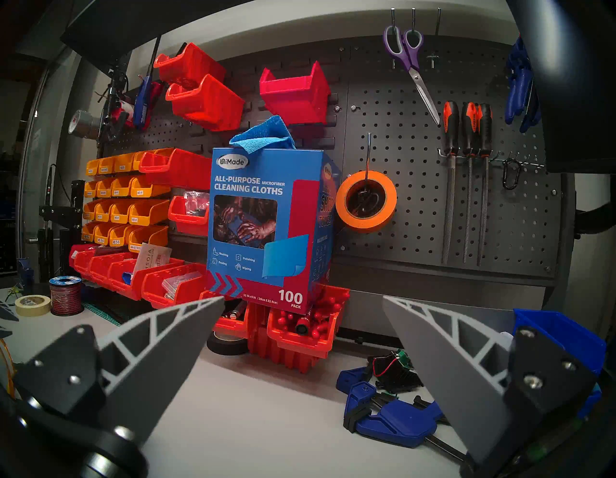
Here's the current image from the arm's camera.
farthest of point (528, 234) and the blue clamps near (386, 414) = point (528, 234)
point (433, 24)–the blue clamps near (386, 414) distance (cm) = 88.1
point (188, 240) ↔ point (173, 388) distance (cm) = 63.4
